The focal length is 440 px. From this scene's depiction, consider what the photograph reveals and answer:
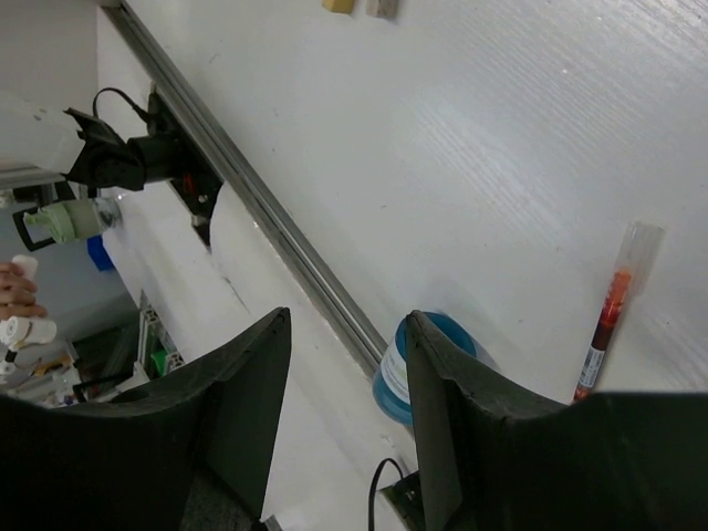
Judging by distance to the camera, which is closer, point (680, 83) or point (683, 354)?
point (680, 83)

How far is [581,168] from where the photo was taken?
25.4cm

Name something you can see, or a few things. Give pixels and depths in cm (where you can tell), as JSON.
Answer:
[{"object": "red-orange pen", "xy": [608, 315], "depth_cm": 25.9}, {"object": "blue tub", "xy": [398, 371]}]

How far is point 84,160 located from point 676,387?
0.59 meters

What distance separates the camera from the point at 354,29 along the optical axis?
1.119 ft

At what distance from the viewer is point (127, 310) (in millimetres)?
2875

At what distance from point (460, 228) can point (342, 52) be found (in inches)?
6.92

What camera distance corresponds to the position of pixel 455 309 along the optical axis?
1.155 ft

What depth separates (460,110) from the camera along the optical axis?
0.974ft

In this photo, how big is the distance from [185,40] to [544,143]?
46.7 centimetres

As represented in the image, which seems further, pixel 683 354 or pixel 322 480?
pixel 322 480

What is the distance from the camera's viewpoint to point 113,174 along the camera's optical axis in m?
0.52

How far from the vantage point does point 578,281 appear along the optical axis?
0.28 m

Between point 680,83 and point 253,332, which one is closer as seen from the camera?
point 253,332

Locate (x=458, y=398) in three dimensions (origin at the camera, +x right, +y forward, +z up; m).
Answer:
(0.016, 0.074, -0.023)

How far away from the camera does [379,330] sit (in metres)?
0.43

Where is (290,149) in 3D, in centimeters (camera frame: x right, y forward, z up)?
(-7.5, 44.3, 11.5)

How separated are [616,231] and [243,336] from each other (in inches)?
8.93
